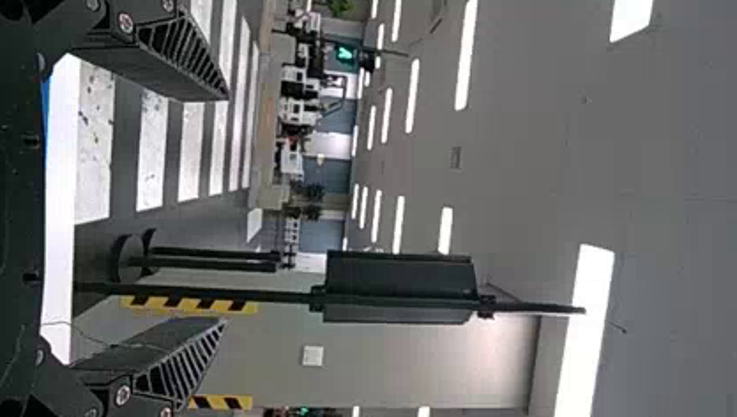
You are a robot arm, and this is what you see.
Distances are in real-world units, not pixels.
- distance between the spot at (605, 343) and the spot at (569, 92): 155.4 centimetres
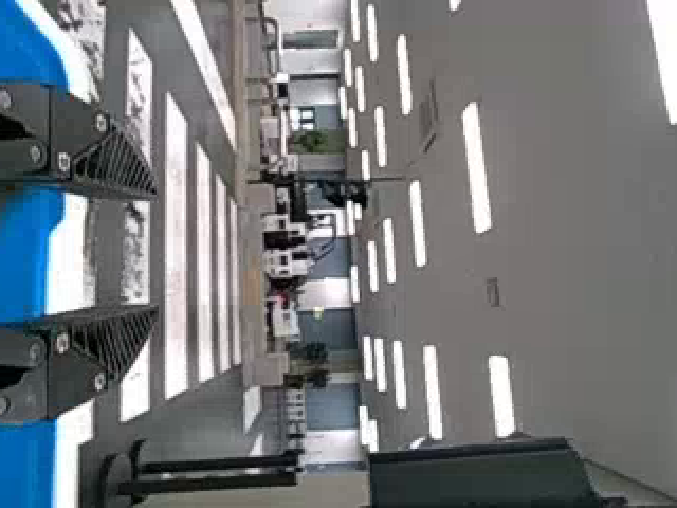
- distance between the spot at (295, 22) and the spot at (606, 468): 1005.9 centimetres
